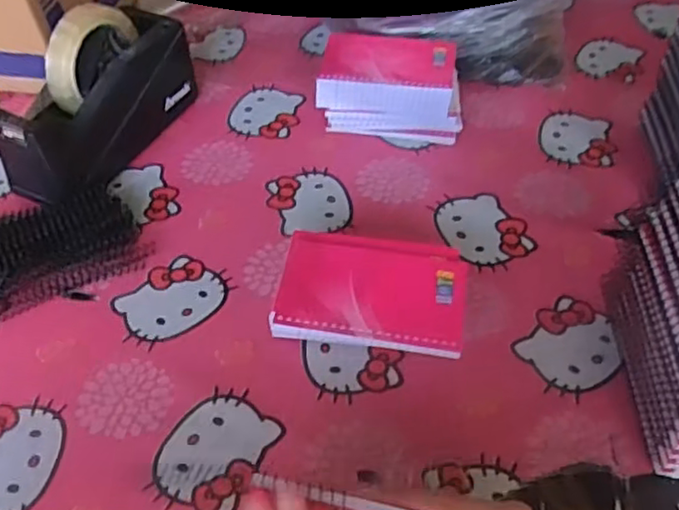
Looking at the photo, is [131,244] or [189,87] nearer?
[131,244]

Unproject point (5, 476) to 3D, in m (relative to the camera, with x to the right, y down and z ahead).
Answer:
(-0.225, 0.149, 0.439)

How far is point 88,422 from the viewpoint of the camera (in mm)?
463

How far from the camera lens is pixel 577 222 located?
0.585 meters

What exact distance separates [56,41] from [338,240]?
0.996ft

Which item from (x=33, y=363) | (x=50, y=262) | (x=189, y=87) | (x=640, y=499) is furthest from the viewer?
(x=189, y=87)

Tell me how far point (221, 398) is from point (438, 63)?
395 millimetres

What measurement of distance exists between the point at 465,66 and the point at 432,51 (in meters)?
0.055

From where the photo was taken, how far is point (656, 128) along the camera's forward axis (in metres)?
0.617

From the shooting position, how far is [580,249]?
56.2 centimetres

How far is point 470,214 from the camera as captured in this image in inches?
23.20

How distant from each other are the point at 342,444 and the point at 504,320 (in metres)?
0.166

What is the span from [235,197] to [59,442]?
26.1cm

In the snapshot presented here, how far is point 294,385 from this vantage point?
480 millimetres

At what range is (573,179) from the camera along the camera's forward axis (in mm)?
623

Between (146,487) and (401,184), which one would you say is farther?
(401,184)

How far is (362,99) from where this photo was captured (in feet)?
2.103

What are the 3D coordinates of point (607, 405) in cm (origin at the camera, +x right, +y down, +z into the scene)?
(19.2, 10.8, 46.6)

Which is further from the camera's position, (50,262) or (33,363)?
(50,262)

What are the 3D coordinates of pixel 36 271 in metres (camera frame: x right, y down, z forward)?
(-0.255, 0.014, 0.546)

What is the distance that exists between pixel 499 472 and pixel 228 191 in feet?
1.139

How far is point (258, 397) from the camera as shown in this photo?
47.3 centimetres

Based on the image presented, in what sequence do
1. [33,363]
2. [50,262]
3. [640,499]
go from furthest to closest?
[50,262], [33,363], [640,499]
